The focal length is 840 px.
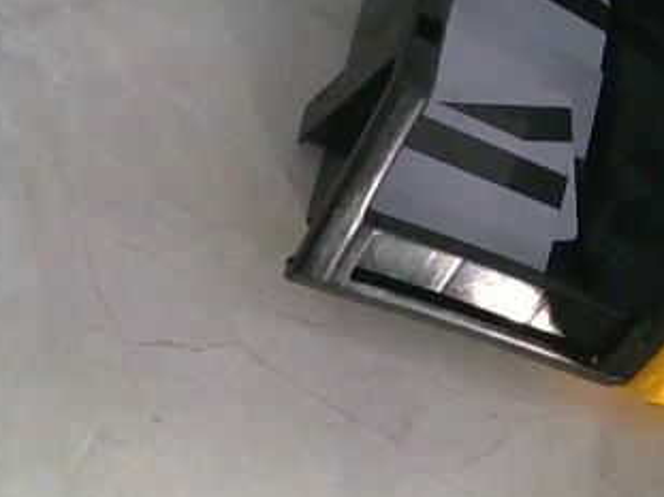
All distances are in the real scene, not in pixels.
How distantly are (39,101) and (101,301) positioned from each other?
0.061 meters

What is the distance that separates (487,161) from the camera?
0.289 m

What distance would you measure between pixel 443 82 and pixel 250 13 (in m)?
0.068

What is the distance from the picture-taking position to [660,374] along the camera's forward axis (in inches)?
10.44

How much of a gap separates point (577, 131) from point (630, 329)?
0.273 ft

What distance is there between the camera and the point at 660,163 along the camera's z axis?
277 mm

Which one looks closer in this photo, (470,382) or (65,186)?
(65,186)

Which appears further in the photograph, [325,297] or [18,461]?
[325,297]

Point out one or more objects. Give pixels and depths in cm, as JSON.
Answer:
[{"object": "black bin", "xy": [393, 77], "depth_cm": 20.4}]

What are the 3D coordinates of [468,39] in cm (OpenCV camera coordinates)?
(4.8, -7.3, 29.4)

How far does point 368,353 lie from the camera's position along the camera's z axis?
0.880ft

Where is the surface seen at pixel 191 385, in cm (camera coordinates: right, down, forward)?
(-4.1, 4.0, 24.4)

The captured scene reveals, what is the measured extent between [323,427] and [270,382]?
0.022 m

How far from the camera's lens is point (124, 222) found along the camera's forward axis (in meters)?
0.246

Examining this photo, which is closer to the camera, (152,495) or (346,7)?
(152,495)

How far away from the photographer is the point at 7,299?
0.750 feet

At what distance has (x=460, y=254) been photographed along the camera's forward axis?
0.782ft

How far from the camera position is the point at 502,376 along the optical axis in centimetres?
28.7
